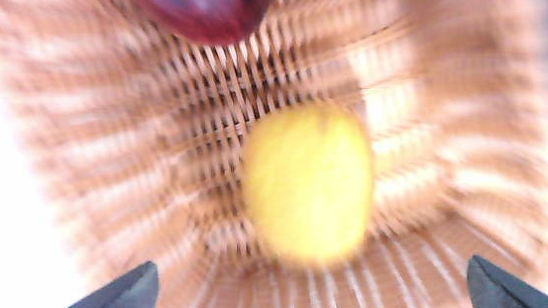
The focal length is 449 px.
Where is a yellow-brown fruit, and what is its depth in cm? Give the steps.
Location: (307, 183)
Opposite edges: (307, 103), (307, 266)
Apparent span = 266 - 103 = 163 px
Actual span: about 7.0 cm
Depth = focal length * actual span / apparent span = 449 * 7.0 / 163 = 19.3 cm
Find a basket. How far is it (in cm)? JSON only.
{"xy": [456, 124], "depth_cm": 20.0}
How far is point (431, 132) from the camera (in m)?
0.22
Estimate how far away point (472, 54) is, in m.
0.17
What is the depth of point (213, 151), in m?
0.23
